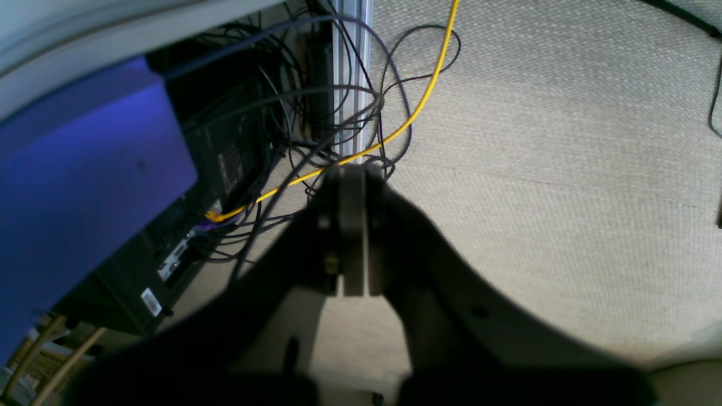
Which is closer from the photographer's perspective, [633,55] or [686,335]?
[633,55]

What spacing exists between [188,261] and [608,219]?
0.797 m

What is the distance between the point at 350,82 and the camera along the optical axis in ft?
1.791

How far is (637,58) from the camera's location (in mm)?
465

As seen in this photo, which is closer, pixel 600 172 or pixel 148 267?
pixel 148 267

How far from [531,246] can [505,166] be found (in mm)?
244

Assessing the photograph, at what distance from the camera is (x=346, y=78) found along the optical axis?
0.547m

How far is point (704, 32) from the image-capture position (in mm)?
431

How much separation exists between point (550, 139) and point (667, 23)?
0.213 m

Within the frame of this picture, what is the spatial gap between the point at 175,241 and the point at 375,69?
16.42 inches

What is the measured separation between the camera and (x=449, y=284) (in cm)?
6.5

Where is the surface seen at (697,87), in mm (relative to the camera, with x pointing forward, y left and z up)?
(473, -525, 181)

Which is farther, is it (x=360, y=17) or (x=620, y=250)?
(x=620, y=250)

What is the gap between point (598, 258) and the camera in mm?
720

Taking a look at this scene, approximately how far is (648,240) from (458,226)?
401 mm

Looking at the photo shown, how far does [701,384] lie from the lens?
0.831 meters

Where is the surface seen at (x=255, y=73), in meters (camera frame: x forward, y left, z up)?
(0.498, 0.171, 0.210)

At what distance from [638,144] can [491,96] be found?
0.907ft

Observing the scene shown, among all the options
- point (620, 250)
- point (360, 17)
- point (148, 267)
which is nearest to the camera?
point (148, 267)

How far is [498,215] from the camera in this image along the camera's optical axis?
0.692 metres

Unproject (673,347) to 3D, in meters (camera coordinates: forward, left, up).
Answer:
(0.878, -0.904, -0.417)

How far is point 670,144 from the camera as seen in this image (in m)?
0.532

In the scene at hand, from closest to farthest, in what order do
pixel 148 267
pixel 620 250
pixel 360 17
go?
pixel 148 267, pixel 360 17, pixel 620 250
